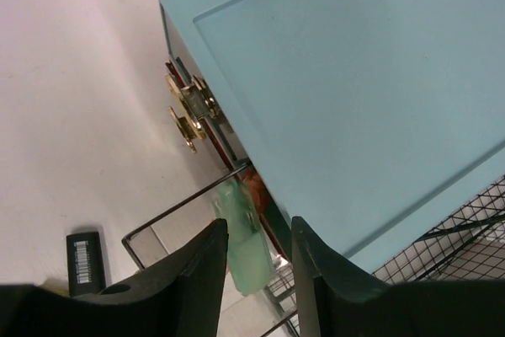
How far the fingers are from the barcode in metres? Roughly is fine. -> About 0.18 m straight-line.
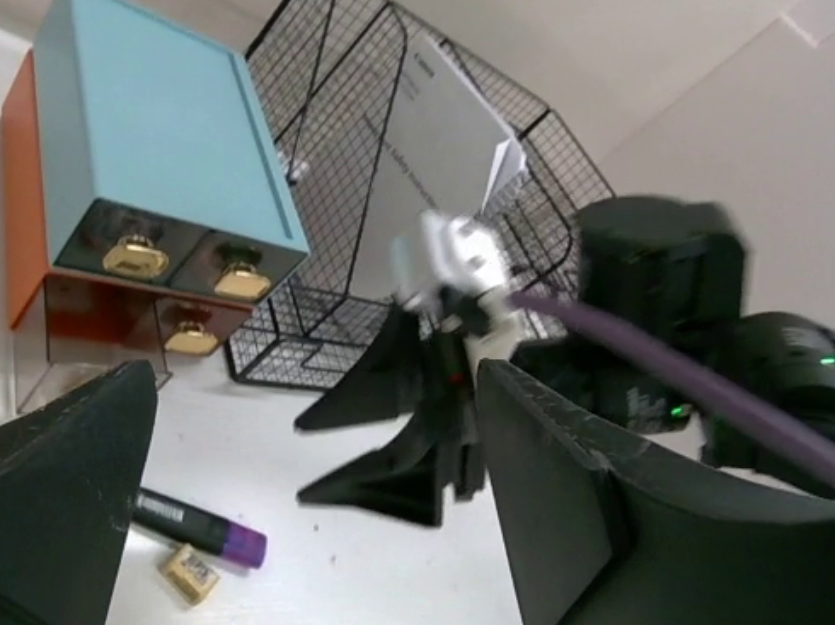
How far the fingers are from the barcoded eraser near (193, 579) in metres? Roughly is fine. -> About 0.33 m straight-line.
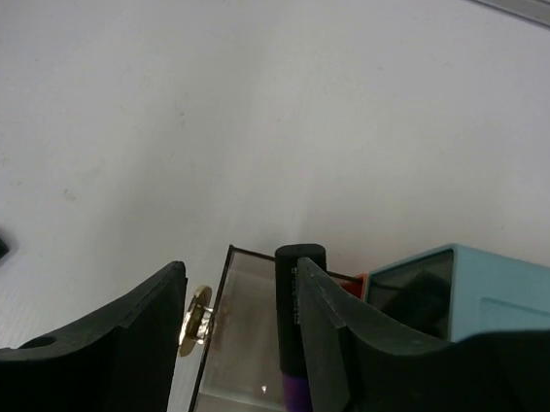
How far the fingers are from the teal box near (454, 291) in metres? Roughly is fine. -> About 0.07 m straight-line.
